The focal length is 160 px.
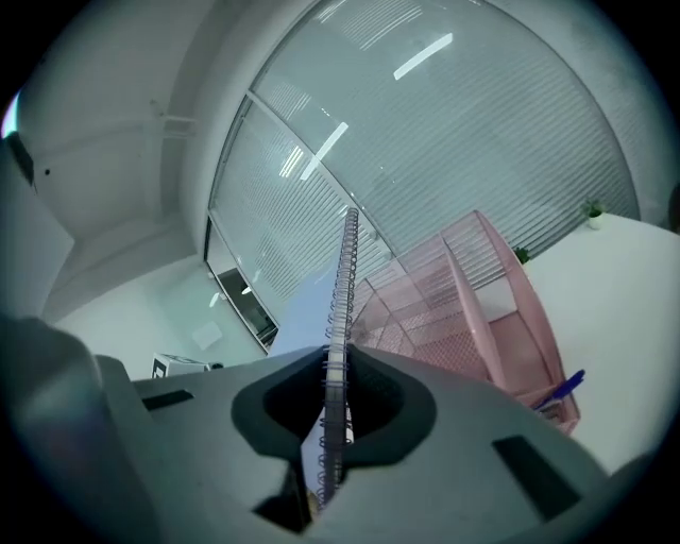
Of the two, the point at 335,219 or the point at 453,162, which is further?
the point at 335,219

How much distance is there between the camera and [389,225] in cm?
55.3

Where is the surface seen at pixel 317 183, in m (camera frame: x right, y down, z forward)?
(-0.099, -0.364, 0.637)

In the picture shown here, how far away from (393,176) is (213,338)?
7.241ft

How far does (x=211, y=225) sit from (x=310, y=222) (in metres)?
1.40

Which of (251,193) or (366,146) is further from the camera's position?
(251,193)

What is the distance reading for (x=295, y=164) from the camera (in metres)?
0.65

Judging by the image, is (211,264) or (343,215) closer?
(343,215)

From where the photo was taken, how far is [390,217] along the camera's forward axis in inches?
21.30

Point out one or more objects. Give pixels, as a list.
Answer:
- organizer [468,299]
- wire binding [342,287]
- blue pen [559,392]

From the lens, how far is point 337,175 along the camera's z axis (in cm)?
57.7

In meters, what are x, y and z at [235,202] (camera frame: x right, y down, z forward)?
(-0.772, -0.484, 1.009)

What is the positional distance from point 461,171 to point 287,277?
976mm

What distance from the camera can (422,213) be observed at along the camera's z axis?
483mm

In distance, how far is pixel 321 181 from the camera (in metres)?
0.62

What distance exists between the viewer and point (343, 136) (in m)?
0.51

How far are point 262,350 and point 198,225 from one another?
1.70m

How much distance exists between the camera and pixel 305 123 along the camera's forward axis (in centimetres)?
55.0
